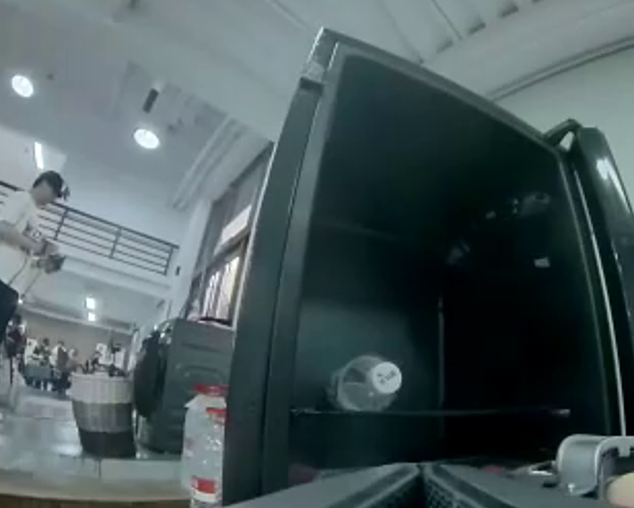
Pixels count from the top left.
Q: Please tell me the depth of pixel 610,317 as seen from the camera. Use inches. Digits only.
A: 9.9
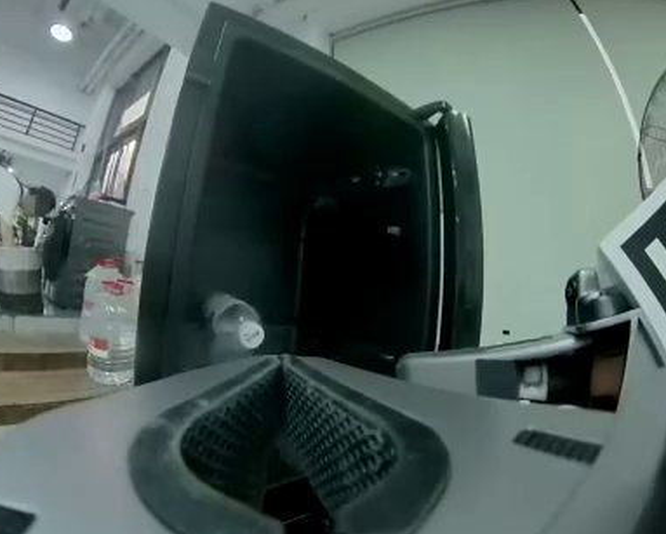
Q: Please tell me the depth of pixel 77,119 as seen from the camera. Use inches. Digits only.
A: 163.6
